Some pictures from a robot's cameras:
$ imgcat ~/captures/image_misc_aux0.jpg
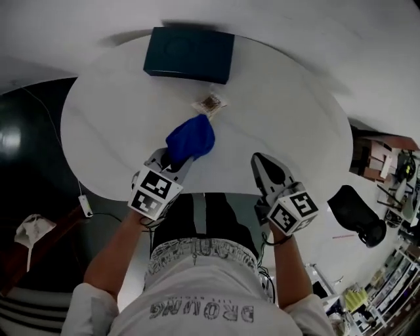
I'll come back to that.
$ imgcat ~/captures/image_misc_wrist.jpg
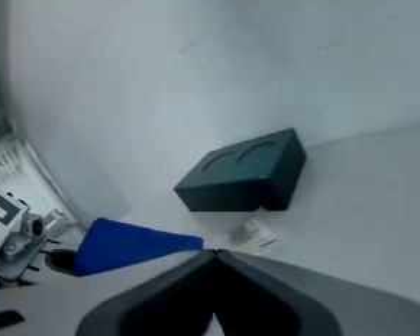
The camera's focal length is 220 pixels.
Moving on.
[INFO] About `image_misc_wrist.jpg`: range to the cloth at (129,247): 232 mm
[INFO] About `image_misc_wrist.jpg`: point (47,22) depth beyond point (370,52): 436 mm
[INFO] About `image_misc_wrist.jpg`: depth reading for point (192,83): 502 mm
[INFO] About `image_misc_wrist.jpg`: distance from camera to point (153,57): 517 mm
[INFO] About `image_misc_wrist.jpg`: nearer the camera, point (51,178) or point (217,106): Point (217,106)
